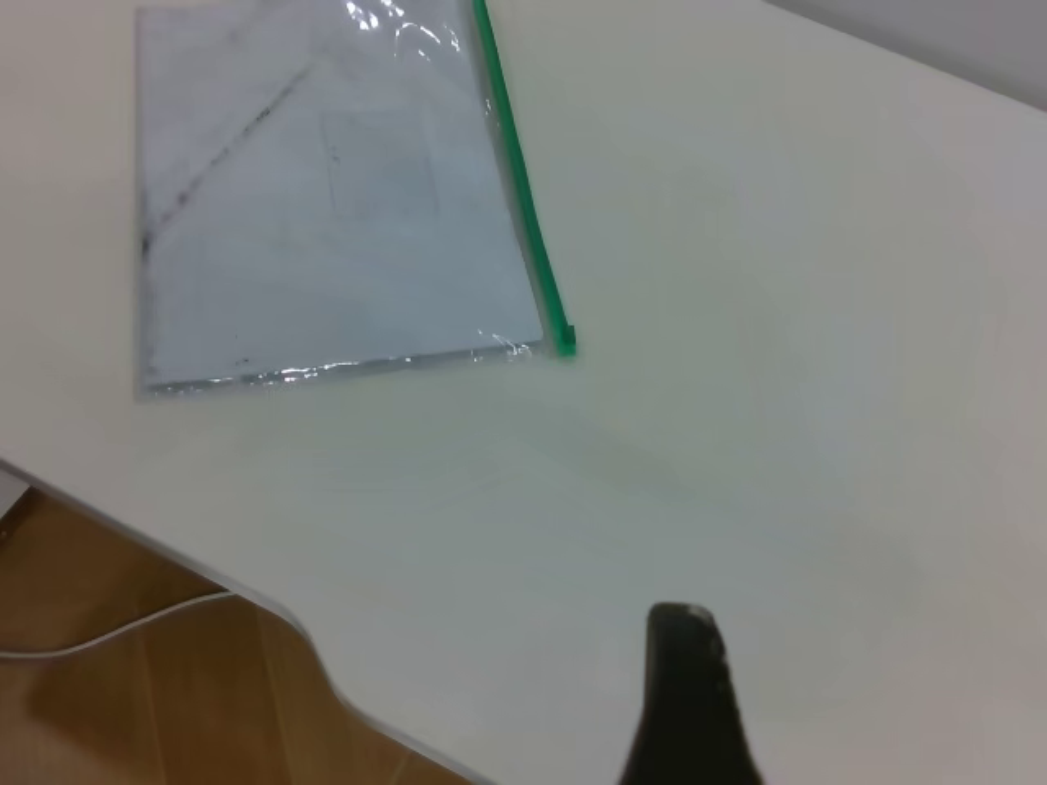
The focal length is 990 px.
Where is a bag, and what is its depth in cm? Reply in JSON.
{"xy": [329, 211], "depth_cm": 60.3}
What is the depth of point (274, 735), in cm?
119.5
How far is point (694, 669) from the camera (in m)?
0.106
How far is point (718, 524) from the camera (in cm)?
51.8
